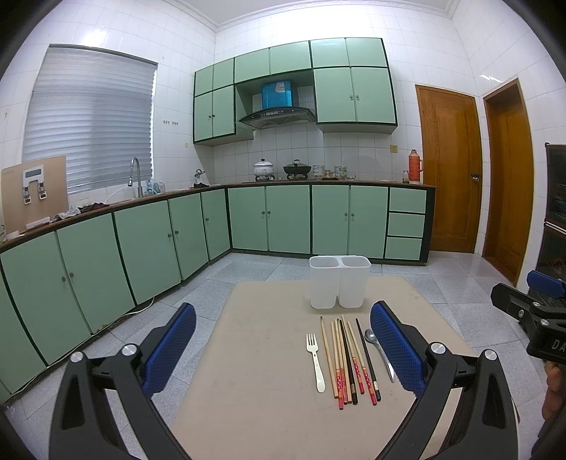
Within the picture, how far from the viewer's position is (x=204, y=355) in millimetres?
385

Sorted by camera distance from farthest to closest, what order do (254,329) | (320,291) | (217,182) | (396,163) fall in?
(217,182)
(396,163)
(320,291)
(254,329)

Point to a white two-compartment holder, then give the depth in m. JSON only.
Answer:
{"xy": [339, 281], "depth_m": 0.522}

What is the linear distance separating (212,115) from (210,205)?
115.6 centimetres

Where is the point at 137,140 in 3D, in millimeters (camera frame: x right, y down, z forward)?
(-1433, -986, 1610)

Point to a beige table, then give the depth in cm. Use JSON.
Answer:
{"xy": [254, 389], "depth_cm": 30.8}

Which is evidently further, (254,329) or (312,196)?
(312,196)

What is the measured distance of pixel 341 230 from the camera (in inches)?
79.73

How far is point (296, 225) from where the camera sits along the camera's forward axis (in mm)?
2167

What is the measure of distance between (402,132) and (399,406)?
8.479 ft

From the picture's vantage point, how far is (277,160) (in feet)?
8.41

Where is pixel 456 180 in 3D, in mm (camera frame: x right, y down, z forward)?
(2063, -716, 1904)

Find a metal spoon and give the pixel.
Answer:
(379, 350)

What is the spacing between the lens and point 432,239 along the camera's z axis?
87.00 inches

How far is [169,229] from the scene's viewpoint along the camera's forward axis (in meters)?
1.53

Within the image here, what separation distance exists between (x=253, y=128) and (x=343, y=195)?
146.8 centimetres

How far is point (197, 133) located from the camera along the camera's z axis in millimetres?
2323

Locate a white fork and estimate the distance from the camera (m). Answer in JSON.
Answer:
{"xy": [315, 361], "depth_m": 0.365}

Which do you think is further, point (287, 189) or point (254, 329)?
point (287, 189)

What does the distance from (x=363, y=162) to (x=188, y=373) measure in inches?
98.20

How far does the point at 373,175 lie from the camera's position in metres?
2.25
